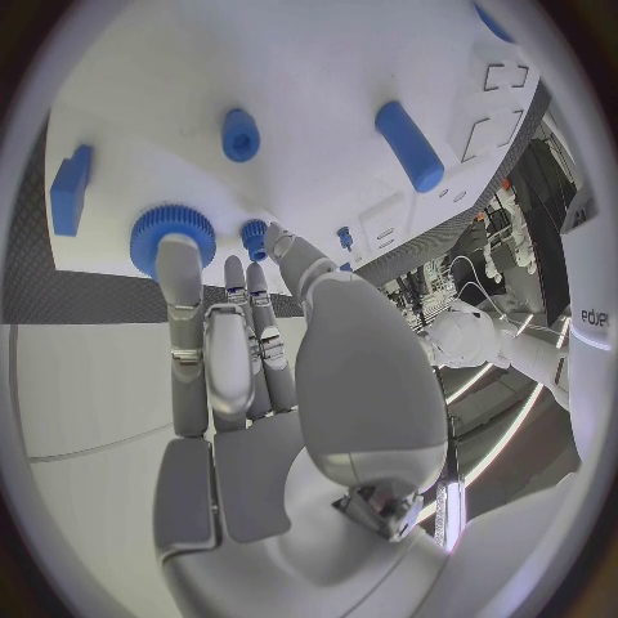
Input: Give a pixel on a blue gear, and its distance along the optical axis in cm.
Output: (151, 238), 7.6 centimeters
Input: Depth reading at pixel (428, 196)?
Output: Close to 15.3 centimeters.
